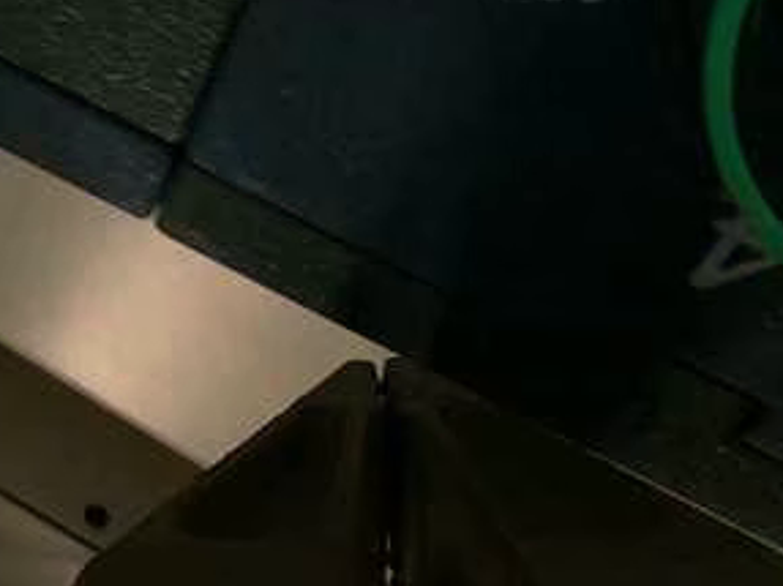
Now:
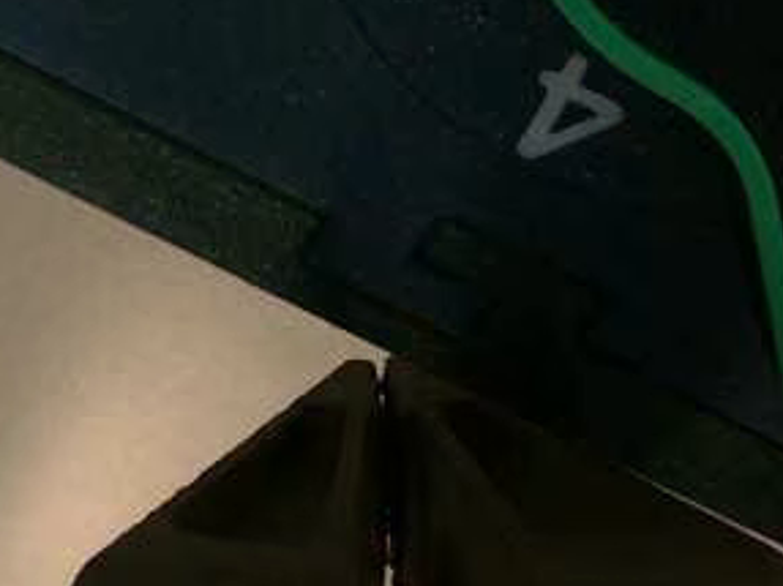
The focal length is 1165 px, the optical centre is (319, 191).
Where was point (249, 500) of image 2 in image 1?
on the gripper
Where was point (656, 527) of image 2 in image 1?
on the gripper
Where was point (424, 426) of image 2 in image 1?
on the gripper
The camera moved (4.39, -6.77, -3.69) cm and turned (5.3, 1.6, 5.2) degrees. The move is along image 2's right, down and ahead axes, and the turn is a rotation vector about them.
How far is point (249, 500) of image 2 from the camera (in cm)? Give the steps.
Same point in image 1: it moves with the camera, so can't triangulate
Depth by eye ~ 9.7 cm
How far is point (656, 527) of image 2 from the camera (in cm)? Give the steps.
Same point in image 1: it moves with the camera, so can't triangulate
Depth by eye ~ 8.9 cm
